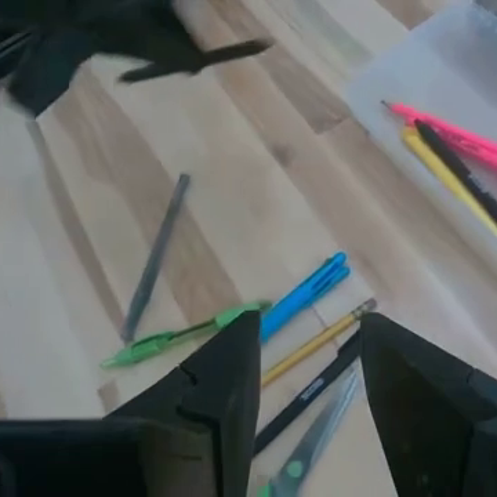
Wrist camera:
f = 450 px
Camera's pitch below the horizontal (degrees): 65
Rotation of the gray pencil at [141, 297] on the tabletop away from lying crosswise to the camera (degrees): 74
